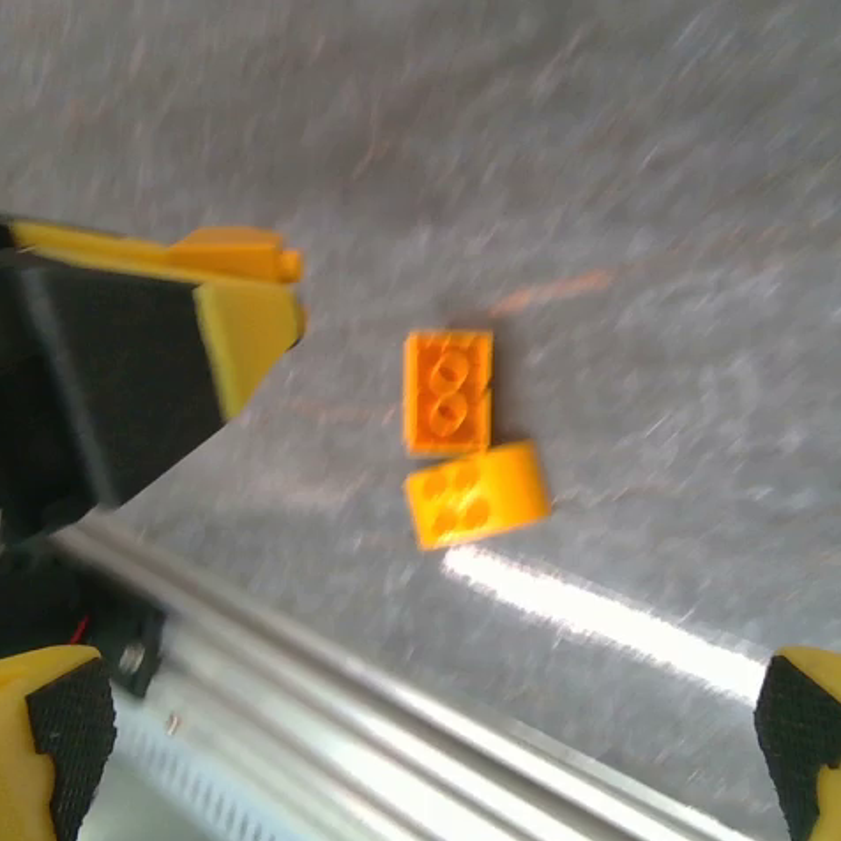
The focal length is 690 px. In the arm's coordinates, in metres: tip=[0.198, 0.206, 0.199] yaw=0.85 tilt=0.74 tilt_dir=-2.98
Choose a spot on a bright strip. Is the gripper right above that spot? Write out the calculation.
Bright strip: pixel (601, 615)
Spot straight below the gripper: (732, 510)
Error right in the image ≈ -0.049 m
Error up in the image ≈ -0.046 m
Image right, in the arm's axes = (cos(yaw), sin(yaw)) = (cos(0.85), sin(0.85)) = (0.660, 0.751)
Image up, in the arm's axes = (-sin(yaw), cos(yaw)) = (-0.751, 0.660)
Move = error right × image right + error up × image up = -0.049 × (0.660, 0.751) + (-0.046) × (-0.751, 0.660) = (0.002, -0.067) m
Goal = tip + move = (0.198, 0.206) + (0.002, -0.067) = (0.200, 0.139) m
Distance to move = √(0.002² + (-0.067)²) = 0.067 m
Lined up (within 0.02 m)? 0.067 ≥ 0.02, so no
